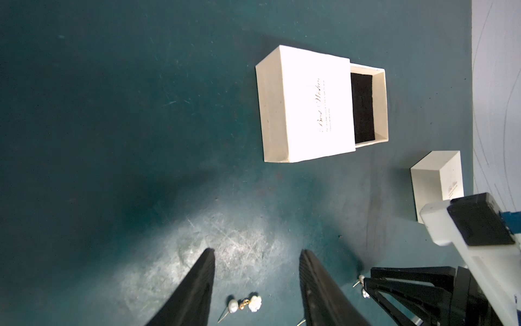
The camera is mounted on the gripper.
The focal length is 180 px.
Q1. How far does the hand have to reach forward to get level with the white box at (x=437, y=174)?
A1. 0.163 m.

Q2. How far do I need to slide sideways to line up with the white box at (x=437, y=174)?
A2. 0.261 m right.

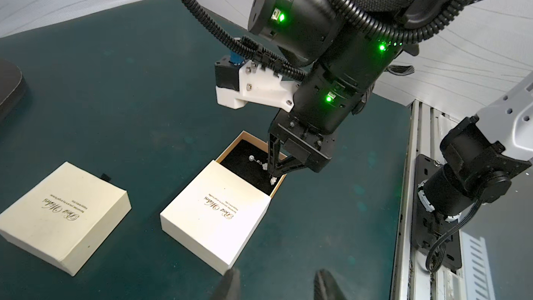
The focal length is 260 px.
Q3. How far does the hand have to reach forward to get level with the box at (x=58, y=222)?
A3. 0.120 m.

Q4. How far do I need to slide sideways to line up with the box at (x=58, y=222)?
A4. 0.209 m left.

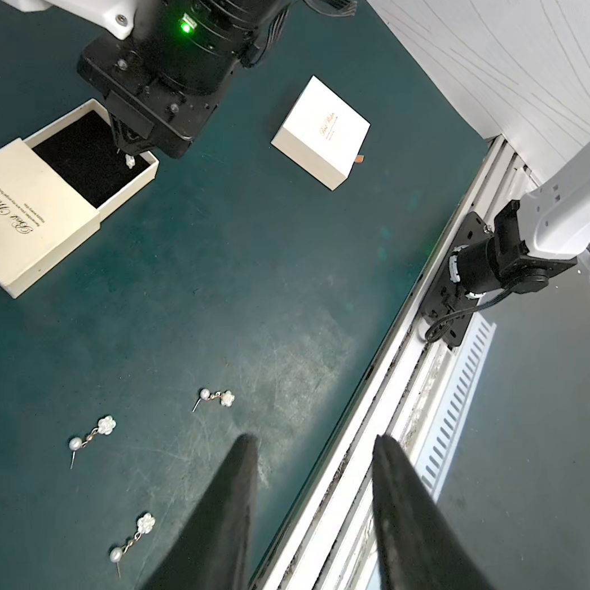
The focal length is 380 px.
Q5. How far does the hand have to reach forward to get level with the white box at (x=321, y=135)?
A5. 0.374 m.

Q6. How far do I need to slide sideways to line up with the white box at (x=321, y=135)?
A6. 0.004 m right.

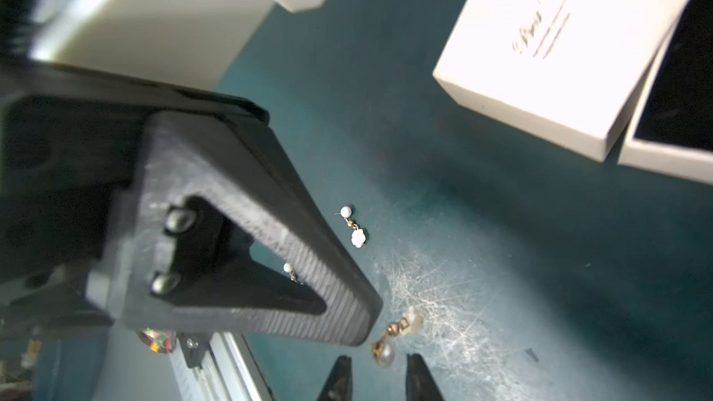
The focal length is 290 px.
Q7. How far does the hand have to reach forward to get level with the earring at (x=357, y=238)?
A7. 0.116 m.

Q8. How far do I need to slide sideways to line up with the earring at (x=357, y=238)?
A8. 0.010 m left.

